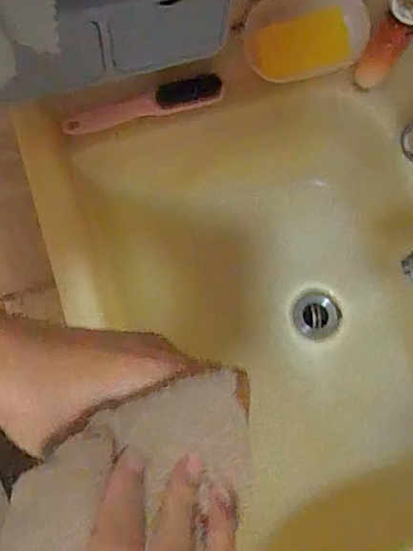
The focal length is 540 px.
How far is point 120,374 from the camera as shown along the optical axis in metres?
0.268

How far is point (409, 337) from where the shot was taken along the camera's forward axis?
686mm

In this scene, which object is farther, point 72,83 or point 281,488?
point 281,488

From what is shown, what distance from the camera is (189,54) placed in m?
0.548

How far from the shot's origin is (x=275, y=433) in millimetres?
705

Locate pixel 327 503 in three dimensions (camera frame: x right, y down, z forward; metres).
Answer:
(0.143, 0.268, 0.661)

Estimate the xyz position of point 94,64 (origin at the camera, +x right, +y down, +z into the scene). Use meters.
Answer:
(-0.110, -0.207, 0.517)

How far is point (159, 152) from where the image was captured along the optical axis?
63.8cm

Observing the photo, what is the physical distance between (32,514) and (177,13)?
43.0 cm

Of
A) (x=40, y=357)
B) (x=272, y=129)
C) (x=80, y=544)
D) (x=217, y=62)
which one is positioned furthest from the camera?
(x=272, y=129)

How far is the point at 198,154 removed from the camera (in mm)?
651

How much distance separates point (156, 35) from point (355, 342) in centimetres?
44.8

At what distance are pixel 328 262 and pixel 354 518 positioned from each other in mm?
304

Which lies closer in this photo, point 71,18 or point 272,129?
point 71,18

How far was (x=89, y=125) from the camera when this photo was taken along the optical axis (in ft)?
1.950

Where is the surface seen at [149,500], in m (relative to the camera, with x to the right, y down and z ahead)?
(-0.024, 0.094, 0.233)

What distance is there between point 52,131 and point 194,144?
0.165 meters

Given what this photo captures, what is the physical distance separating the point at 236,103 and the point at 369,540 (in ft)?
1.689

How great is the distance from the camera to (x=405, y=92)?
1.979 ft

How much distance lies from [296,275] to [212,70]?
0.291 metres

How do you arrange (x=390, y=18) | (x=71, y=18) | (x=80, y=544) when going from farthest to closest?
(x=390, y=18)
(x=71, y=18)
(x=80, y=544)

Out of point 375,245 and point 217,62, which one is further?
point 375,245

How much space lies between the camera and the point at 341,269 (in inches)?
28.07
